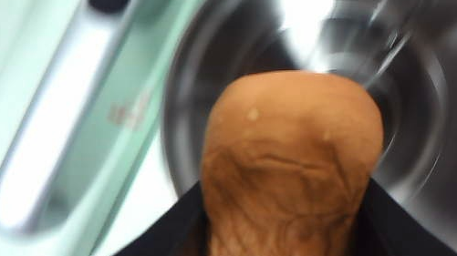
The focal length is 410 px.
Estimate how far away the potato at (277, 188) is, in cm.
9.1
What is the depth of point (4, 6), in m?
0.204
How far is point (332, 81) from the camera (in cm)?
10.0
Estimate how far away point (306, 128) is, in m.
0.091
